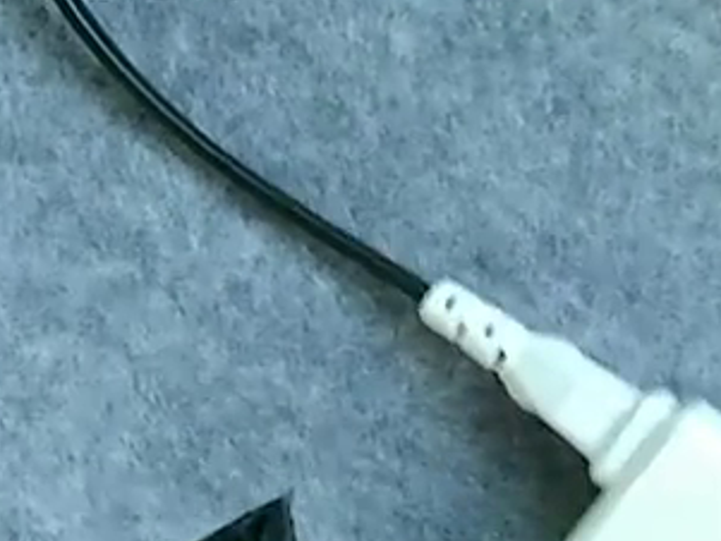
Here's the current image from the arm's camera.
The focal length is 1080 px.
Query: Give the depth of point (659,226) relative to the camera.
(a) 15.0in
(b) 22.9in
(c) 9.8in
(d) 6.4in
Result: d
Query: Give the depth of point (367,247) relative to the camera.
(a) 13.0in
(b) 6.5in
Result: b
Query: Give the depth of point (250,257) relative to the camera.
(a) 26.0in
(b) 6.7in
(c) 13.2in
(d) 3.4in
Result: b
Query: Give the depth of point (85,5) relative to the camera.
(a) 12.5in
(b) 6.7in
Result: b
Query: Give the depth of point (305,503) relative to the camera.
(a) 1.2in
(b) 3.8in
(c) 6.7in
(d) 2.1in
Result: c
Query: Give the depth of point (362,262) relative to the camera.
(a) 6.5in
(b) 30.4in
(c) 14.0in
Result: a
